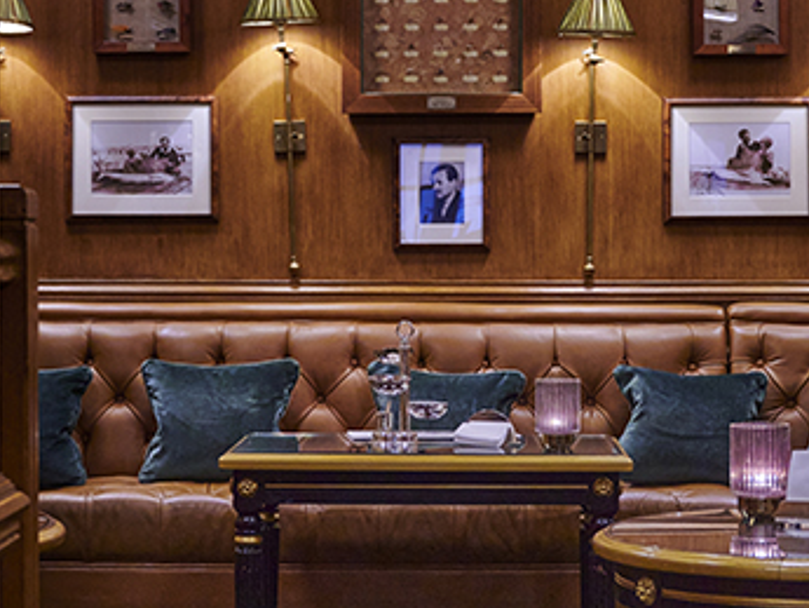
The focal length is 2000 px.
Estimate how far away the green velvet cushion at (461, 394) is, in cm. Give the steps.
Opposite edges: (409, 388), (525, 388)
Real size ≈ 39.5 cm
Apparent size = 525 − 409 = 116 px
Distance = focal length × real size ÷ apparent size = 2000 × 39.5 ÷ 116 = 681.0 cm
